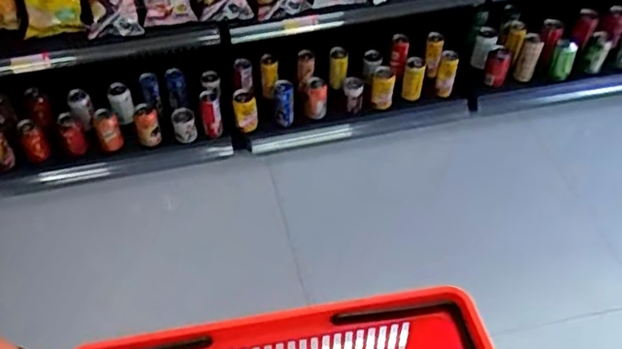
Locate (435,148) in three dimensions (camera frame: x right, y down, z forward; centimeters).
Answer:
(34.9, -6.9, 184.1)

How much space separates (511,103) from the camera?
72.10 inches

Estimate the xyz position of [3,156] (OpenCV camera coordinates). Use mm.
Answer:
(-795, -46, 1586)

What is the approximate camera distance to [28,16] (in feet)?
4.939

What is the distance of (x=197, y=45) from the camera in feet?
5.202

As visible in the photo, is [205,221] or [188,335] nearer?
[188,335]

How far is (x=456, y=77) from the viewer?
1.817m

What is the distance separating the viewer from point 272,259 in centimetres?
186.5

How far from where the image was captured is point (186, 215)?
184.2 cm

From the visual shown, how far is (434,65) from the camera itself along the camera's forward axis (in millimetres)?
1770

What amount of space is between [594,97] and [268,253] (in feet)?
3.330

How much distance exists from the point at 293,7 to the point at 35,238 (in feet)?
3.325

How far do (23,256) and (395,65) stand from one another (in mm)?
1208

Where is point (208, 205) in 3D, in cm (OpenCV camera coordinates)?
(-30.2, 9.3, 182.0)

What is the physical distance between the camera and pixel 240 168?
1782 mm

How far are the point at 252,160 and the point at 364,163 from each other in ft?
1.046

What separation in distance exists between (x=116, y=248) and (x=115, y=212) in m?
0.118

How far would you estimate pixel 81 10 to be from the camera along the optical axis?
1.501 metres

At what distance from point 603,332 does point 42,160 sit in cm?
143.8

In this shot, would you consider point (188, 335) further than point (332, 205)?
No
